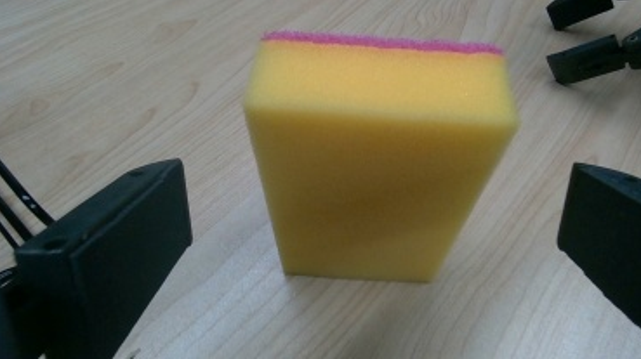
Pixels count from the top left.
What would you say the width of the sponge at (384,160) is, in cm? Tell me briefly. roughly 6.7 cm
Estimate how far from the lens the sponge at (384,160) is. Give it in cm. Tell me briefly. I'd say 10.5 cm.
